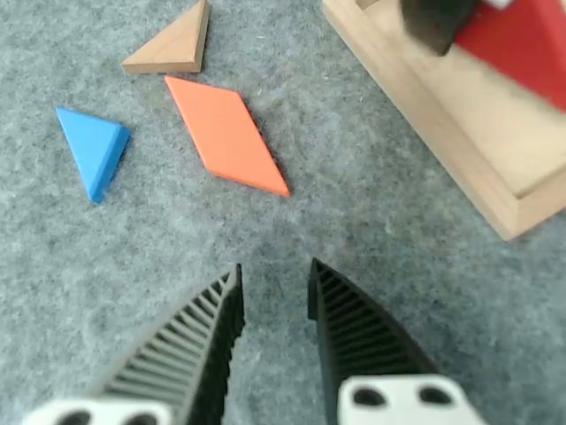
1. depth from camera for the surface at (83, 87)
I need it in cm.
Roughly 19.0 cm from the viewpoint.
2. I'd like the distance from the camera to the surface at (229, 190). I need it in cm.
Its depth is about 17.0 cm.
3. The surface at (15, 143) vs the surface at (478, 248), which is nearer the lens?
The nearer one is the surface at (478, 248).
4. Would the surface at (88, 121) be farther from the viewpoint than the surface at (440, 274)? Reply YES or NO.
YES
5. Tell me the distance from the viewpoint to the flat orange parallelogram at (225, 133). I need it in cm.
Roughly 17.0 cm.
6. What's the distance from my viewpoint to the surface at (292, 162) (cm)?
It's about 16.8 cm away.
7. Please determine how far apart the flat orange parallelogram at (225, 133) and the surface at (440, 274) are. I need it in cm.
Around 10.2 cm.
